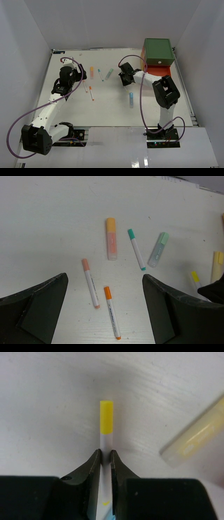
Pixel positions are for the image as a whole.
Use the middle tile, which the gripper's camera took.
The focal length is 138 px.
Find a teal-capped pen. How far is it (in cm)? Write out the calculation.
Pixel: (136, 249)
Opposite edges: (129, 229), (144, 270)
Size in the image = sqrt((144 - 129)^2 + (270 - 229)^2) = 44 px
Physical size ≈ 12.3 cm
Distance from the camera = focal length * physical size / size in the image = 138 * 12.3 / 44 = 38.6 cm
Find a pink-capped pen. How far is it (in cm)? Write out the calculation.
Pixel: (90, 283)
Opposite edges: (83, 258), (97, 308)
Size in the image = sqrt((97 - 83)^2 + (308 - 258)^2) = 52 px
Physical size ≈ 12.3 cm
Distance from the camera = focal length * physical size / size in the image = 138 * 12.3 / 52 = 32.6 cm
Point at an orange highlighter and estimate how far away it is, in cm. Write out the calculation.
Pixel: (111, 239)
Opposite edges: (110, 217), (112, 260)
Size in the image = sqrt((112 - 110)^2 + (260 - 217)^2) = 43 px
Physical size ≈ 11.7 cm
Distance from the camera = focal length * physical size / size in the image = 138 * 11.7 / 43 = 37.5 cm
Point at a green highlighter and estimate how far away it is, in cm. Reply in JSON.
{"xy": [158, 250], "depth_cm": 39.0}
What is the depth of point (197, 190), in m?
0.513
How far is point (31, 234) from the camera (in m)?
0.333
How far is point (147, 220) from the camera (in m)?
0.423
